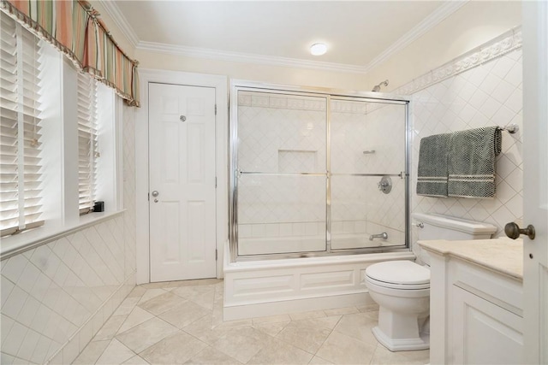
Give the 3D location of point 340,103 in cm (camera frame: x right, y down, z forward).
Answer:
(64, -76, 227)

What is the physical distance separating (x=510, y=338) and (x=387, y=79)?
2453 millimetres

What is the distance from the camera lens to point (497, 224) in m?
1.51

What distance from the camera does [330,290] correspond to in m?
1.97

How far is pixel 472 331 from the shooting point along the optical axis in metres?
0.96

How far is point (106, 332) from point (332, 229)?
192cm

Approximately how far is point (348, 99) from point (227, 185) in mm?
1498

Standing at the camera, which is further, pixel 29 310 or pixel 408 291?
pixel 408 291

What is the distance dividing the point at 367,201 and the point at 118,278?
2.48m

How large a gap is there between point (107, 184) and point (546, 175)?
8.16 ft

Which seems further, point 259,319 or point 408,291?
point 259,319

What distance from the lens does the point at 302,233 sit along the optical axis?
8.06 feet

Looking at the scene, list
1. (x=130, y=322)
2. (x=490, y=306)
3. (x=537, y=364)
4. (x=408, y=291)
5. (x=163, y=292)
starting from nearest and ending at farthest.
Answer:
(x=537, y=364), (x=490, y=306), (x=408, y=291), (x=130, y=322), (x=163, y=292)

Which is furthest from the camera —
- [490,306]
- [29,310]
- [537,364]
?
[29,310]

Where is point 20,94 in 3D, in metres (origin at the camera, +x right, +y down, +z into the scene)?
(-1.26, -0.44, 1.17)

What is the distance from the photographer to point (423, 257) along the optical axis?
202cm

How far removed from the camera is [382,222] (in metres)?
2.49

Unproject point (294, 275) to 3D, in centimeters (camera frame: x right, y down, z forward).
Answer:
(17, 76, 191)

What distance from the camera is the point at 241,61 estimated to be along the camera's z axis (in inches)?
103

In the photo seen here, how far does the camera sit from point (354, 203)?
255 cm

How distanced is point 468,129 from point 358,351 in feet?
5.47

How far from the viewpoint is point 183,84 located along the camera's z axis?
2.44 metres

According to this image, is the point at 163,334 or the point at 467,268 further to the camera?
the point at 163,334
